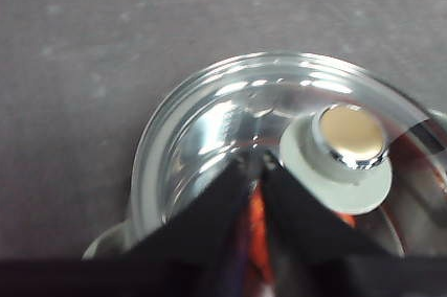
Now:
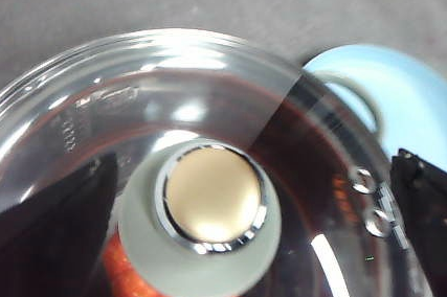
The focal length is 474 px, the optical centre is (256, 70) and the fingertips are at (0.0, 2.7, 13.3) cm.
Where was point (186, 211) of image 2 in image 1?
[331, 139]
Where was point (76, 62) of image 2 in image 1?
[247, 65]
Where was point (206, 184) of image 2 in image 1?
[346, 126]
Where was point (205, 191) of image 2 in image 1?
[344, 131]
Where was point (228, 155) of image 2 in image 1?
[362, 114]
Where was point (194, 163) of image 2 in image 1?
[338, 113]
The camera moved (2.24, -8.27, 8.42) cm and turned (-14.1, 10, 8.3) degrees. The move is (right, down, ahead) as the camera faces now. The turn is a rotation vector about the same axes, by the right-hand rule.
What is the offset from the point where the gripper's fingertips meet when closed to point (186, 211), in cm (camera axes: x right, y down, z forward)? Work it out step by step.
Same point in image 1: (331, 139)
Lens distortion: small
Without the rotation = (331, 139) rotated by (14.1, -10, -8.3) degrees = (248, 16)
Disparity in y = 16 − 211 = -195 px
Pixels from centre = 16 − 70 = -54 px
Depth = (focal length × move down − pixels from centre × move ahead) / disparity = (474 × (-8.27) − (-54) × 8.42) / (-195) = (-3919.98 − (-454.68)) / (-195) = -3465.3 / (-195) = 17.8 cm
Right of the camera = (x − centre x) × depth / focal length = (186 − 256) × 17.8 / 474 = -2.6 cm
Down from the camera = (y − centre y) × depth / focal length = (211 − 70) × 17.8 / 474 = 5.3 cm
Offset = (right, down, depth) − fingertips = (-2.6, 5.3, 17.8) − (0.0, 2.7, 13.3) = (-2.6, 2.6, 4.5) cm
Between the fingers? no
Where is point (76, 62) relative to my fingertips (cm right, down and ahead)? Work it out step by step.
Same point in image 1: (247, 65)
Lens distortion: small
Without the rotation = (247, 65) rotated by (14.1, -10, -8.3) degrees = (152, -48)
Disparity in y = -48 − 62 = -110 px
Pixels from centre = -48 − 70 = -118 px
Depth = (focal length × move down − pixels from centre × move ahead) / disparity = (474 × (-8.27) − (-118) × 8.42) / (-110) = (-3919.98 − (-993.56)) / (-110) = -2926.42 / (-110) = 26.6 cm
Right of the camera = (x − centre x) × depth / focal length = (76 − 256) × 26.6 / 474 = -10.1 cm
Down from the camera = (y − centre y) × depth / focal length = (62 − 70) × 26.6 / 474 = -0.4 cm
Offset = (right, down, depth) − fingertips = (-10.1, -0.4, 26.6) − (0.0, 2.7, 13.3) = (-10.1, -3.1, 13.3) cm
Between the fingers? no
